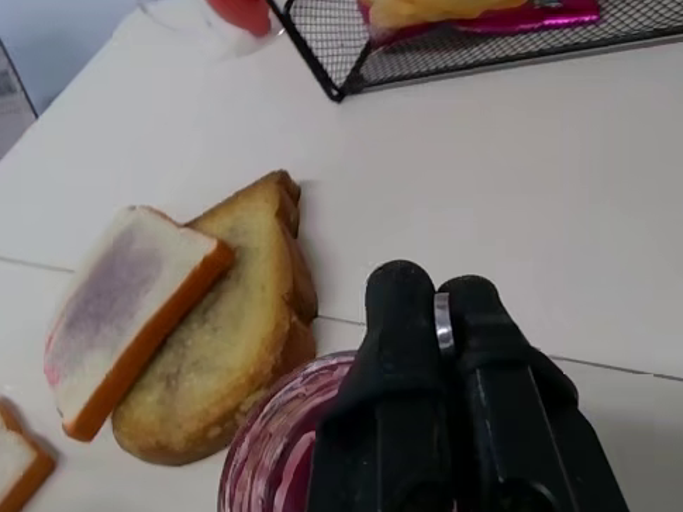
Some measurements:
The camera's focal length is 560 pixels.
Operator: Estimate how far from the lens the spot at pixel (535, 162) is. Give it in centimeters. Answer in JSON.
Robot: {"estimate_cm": 24}
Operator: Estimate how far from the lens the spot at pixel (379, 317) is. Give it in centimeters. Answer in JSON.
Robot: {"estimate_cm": 8}
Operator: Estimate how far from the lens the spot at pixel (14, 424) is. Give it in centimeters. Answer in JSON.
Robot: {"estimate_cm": 31}
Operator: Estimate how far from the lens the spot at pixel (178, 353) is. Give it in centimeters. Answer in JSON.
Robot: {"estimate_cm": 26}
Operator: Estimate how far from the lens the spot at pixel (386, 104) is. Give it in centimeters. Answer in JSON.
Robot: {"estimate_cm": 33}
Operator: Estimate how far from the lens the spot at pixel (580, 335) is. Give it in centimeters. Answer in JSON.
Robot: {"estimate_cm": 19}
